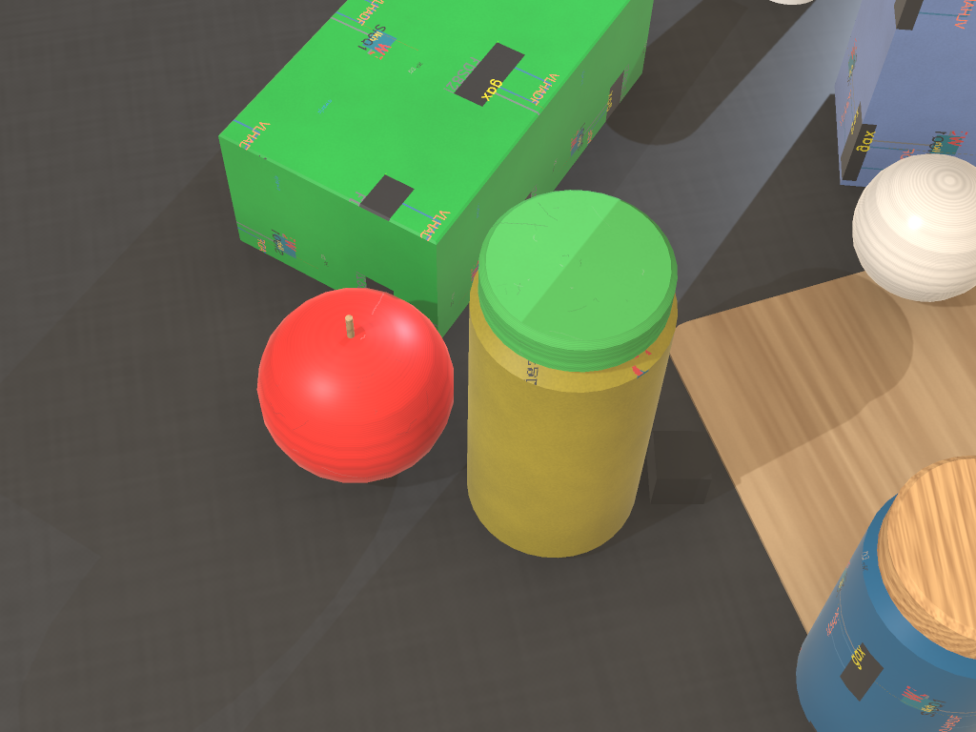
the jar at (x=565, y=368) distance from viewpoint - 38.9 cm
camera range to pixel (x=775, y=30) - 63.8 cm
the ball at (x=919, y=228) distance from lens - 51.4 cm
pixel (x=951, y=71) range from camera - 52.7 cm
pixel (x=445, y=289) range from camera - 52.0 cm
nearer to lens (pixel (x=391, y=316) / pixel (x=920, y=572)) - pixel (x=920, y=572)
